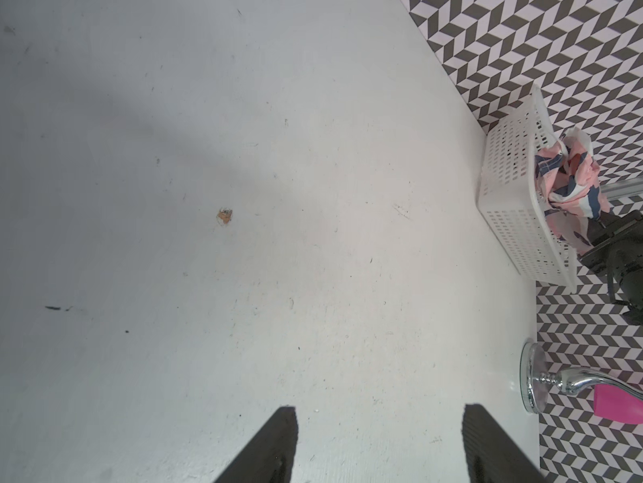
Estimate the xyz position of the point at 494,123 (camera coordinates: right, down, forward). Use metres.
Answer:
(0.378, -0.240, 0.552)

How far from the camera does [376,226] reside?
310mm

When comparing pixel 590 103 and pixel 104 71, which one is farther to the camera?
pixel 590 103

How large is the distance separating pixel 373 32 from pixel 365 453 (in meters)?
0.465

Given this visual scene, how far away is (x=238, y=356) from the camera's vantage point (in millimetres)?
201

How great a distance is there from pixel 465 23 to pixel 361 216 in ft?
1.198

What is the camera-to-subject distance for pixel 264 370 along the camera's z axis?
21.2 centimetres

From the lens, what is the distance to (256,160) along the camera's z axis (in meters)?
0.229

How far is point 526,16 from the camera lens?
0.381 m

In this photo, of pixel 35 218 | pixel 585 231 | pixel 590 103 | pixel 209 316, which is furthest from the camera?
pixel 590 103

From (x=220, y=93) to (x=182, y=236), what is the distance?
0.106 metres

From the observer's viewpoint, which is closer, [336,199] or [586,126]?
[336,199]

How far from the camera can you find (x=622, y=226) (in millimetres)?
352

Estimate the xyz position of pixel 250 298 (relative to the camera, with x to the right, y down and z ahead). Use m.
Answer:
(-0.052, 0.041, 0.211)

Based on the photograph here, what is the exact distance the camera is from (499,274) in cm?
54.5

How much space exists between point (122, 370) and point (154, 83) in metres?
0.164

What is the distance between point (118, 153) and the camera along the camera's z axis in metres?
0.175

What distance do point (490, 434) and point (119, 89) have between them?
24.0 centimetres

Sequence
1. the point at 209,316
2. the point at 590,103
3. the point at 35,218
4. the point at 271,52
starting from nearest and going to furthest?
the point at 35,218 < the point at 209,316 < the point at 271,52 < the point at 590,103

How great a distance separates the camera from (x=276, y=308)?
0.732 feet

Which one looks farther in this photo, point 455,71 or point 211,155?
point 455,71

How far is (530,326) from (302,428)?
0.711 m

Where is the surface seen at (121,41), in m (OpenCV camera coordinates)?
(-0.119, -0.112, 0.183)
